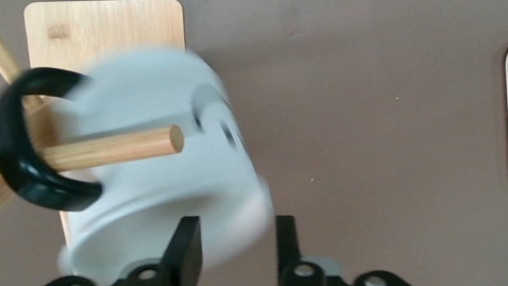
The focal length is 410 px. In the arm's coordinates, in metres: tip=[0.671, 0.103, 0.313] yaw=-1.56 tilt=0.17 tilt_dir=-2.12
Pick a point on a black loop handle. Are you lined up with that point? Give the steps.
Black loop handle: pixel (29, 175)
Where the gripper would land: (233, 208)
Gap right in the image ≈ -0.074 m
Gap up in the image ≈ 0.035 m
Image right, in the arm's axes = (cos(yaw), sin(yaw)) = (cos(-1.56), sin(-1.56)) = (0.011, -1.000)
Image up, in the arm's axes = (-sin(yaw), cos(yaw)) = (1.000, 0.011)
Move = gap right × image right + gap up × image up = -0.074 × (0.011, -1.000) + 0.035 × (1.000, 0.011) = (0.034, 0.074) m
New position = tip + move = (0.671, 0.103) + (0.034, 0.074) = (0.705, 0.177) m
Length of the move = √(0.034² + 0.074²) = 0.081 m
Lined up (within 0.02 m)? 0.081 ≥ 0.02, so no
